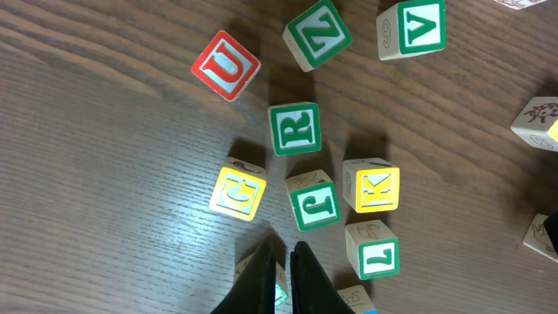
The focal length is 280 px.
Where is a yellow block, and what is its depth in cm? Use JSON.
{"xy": [377, 180], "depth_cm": 18.7}
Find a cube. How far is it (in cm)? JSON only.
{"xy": [411, 23], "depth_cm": 16.8}
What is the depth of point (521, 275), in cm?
25.3
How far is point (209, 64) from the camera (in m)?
0.16
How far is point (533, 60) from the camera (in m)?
0.21
